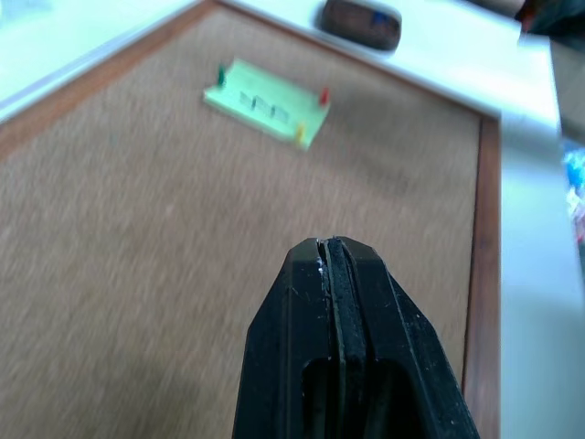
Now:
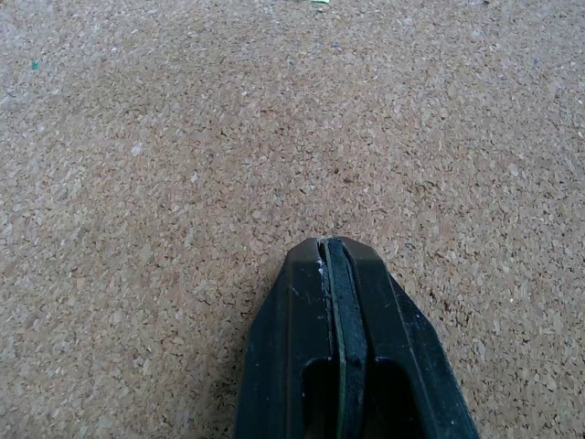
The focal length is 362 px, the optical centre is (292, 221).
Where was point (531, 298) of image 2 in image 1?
hidden
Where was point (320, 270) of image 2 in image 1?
on the gripper
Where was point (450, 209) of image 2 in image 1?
hidden
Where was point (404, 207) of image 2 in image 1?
hidden
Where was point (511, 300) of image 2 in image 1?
hidden
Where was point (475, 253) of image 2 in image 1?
hidden
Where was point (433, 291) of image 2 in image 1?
hidden
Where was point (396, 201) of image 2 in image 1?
hidden
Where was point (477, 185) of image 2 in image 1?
hidden
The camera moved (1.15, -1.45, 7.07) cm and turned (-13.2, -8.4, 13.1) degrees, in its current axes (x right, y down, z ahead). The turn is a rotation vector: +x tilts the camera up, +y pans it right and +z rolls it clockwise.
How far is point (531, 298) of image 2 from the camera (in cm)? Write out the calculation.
In image 1: hidden, so can't triangulate
Estimated depth ≈ 10.1 cm
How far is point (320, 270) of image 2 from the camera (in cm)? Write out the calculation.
In image 1: it moves with the camera, so can't triangulate
Estimated depth ≈ 7.6 cm
